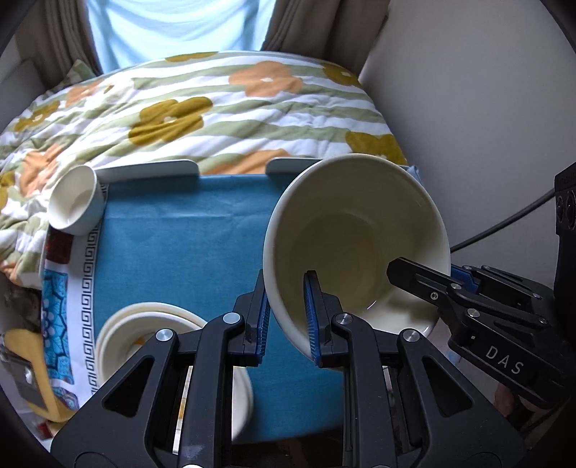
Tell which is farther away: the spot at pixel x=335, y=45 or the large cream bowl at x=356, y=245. The spot at pixel x=335, y=45.
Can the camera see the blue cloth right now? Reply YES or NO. YES.
